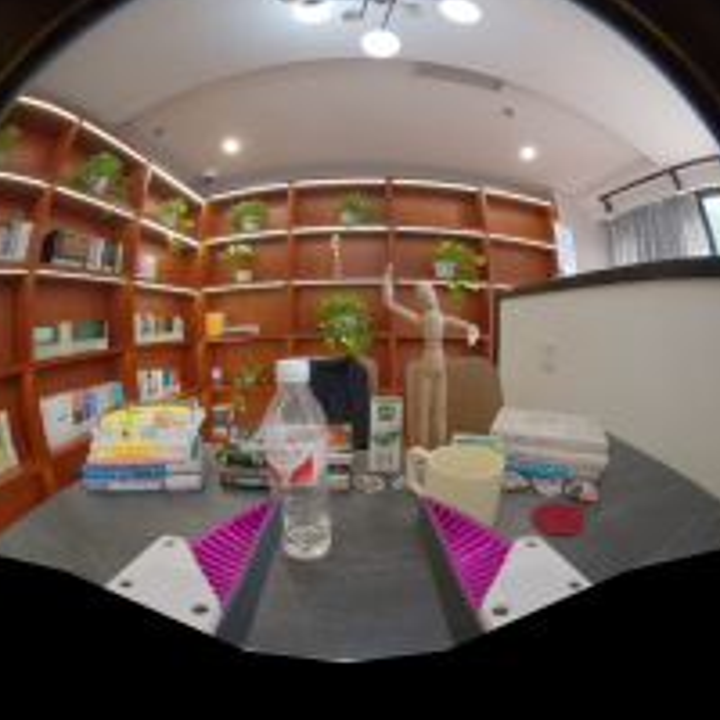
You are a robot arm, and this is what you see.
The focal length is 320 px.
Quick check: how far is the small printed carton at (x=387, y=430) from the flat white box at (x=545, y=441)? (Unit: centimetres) 28.3
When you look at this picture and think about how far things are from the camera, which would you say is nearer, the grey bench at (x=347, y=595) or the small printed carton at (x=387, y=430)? grey bench
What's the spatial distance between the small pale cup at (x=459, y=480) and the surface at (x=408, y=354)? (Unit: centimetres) 227.8
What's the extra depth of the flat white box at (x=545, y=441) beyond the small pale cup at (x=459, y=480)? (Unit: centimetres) 18.1
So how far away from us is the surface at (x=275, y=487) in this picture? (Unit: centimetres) 28.2
